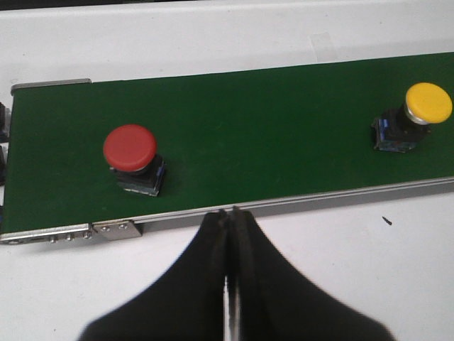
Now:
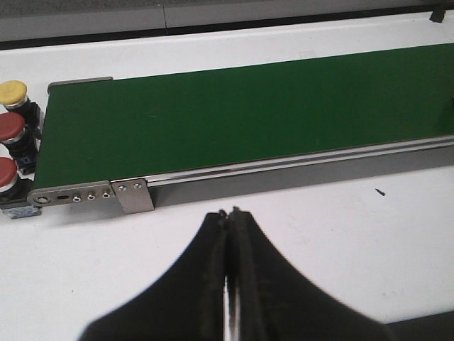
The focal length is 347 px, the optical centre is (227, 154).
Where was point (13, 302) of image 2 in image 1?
out of view
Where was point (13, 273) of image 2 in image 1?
out of view
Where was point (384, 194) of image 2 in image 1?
[390, 223]
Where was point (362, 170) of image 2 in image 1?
[369, 194]
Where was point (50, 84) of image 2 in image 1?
[13, 85]
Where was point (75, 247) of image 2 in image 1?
[56, 279]
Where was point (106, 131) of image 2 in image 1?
[84, 156]
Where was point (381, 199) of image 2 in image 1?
[387, 230]
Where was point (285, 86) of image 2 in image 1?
[295, 100]
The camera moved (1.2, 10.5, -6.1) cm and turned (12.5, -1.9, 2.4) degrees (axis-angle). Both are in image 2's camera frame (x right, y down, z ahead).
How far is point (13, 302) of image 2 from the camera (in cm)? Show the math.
Match in image 1: out of view, so can't triangulate
Depth by eye: about 35.0 cm
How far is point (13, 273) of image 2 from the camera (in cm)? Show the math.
Match in image 1: out of view, so can't triangulate
Depth by eye: about 36.6 cm
